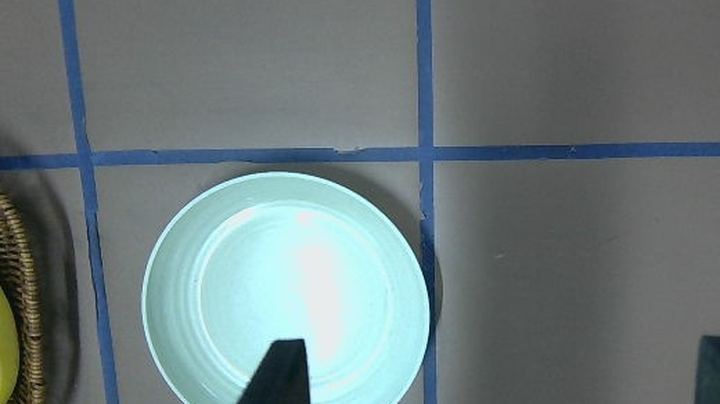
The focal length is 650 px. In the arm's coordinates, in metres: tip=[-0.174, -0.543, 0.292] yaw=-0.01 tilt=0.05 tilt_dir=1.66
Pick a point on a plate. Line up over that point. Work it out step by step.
Plate: pixel (272, 256)
Going straight down, the gripper lands at: (482, 187)
Offset right in the picture ≈ -0.148 m
Offset up in the picture ≈ -0.045 m
Picture right, in the arm's axes = (cos(yaw), sin(yaw)) = (cos(-0.01), sin(-0.01)) = (1.000, -0.010)
Picture up, in the arm's axes = (-sin(yaw), cos(yaw)) = (0.010, 1.000)
Move = offset right × picture right + offset up × picture up = -0.148 × (1.000, -0.010) + (-0.045) × (0.010, 1.000) = (-0.148, -0.044) m
Target = tip + move = (-0.174, -0.543) + (-0.148, -0.044) = (-0.322, -0.587) m
Distance to move = √((-0.148)² + (-0.044)²) = 0.154 m
Already lined up (within 0.02 m)? 0.154 ≥ 0.02, so no
